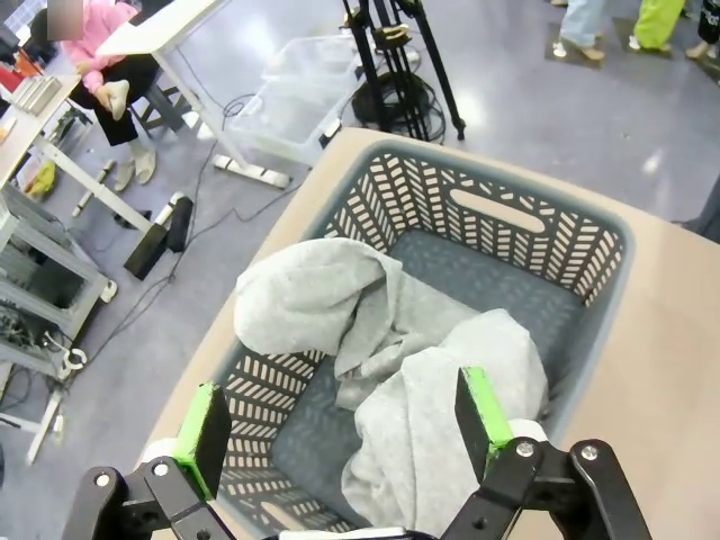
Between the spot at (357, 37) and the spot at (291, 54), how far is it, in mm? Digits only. 1035
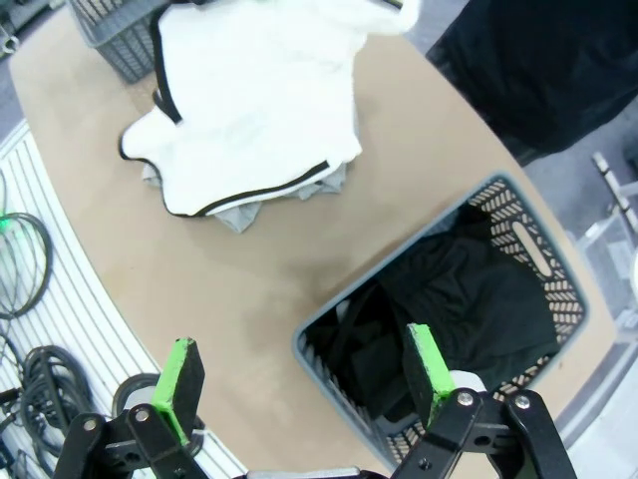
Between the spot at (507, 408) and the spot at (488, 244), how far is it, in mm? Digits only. 338
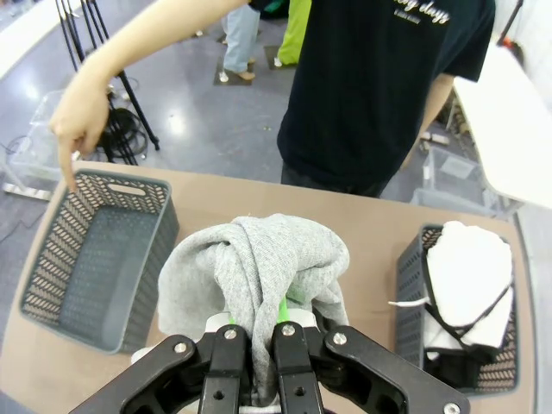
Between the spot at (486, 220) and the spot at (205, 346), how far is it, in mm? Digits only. 807
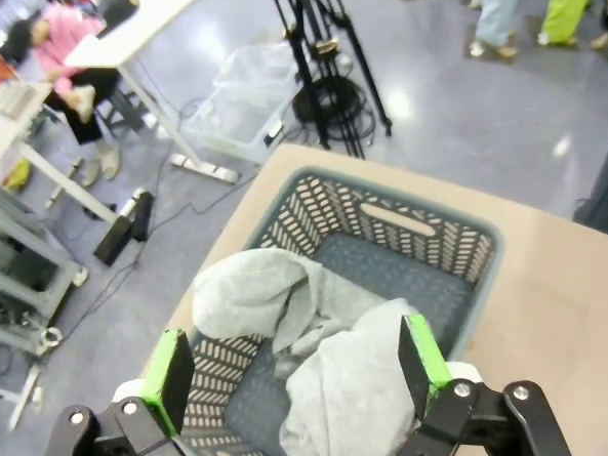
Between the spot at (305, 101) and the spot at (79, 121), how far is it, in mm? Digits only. 1367
